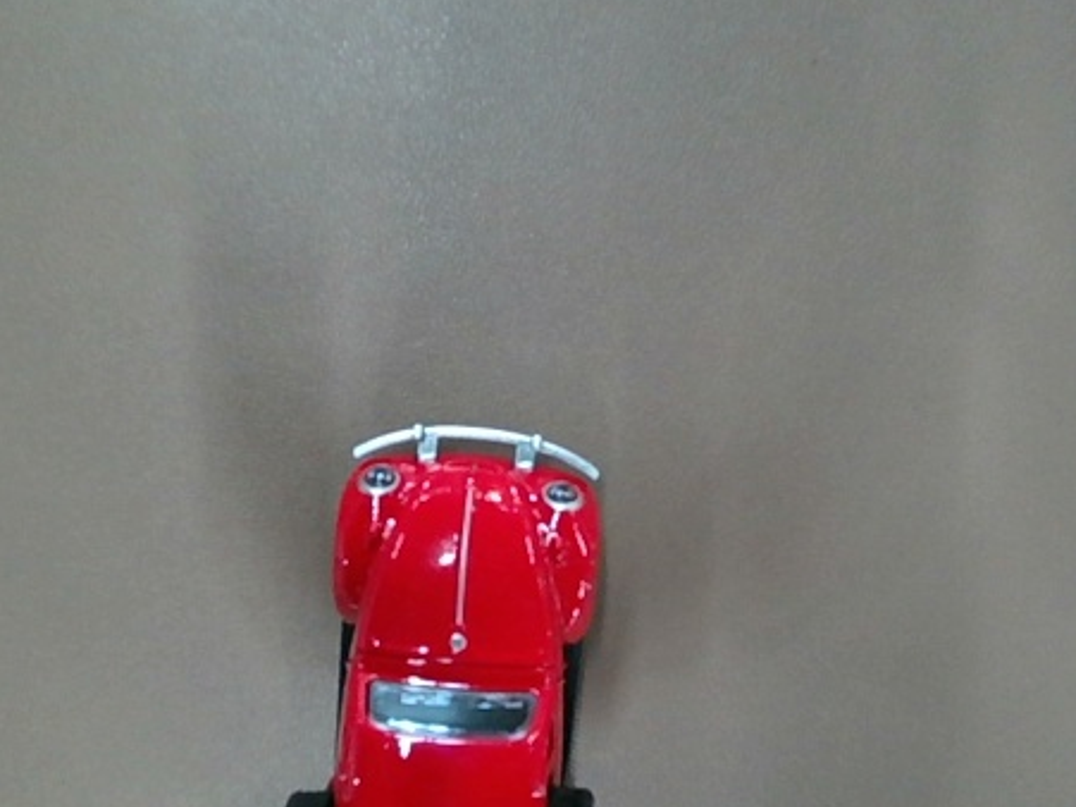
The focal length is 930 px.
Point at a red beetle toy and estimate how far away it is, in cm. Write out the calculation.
Position in the image: (468, 547)
Edge pixels: (339, 721), (568, 737)
Apparent span = sqrt((568 - 339)^2 + (737 - 721)^2) = 230 px
True span: about 3.6 cm
Distance from the camera = focal length * true span / apparent span = 930 * 3.6 / 230 = 14.6 cm
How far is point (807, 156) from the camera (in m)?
0.159
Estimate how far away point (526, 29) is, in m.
0.157
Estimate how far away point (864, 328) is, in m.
0.163
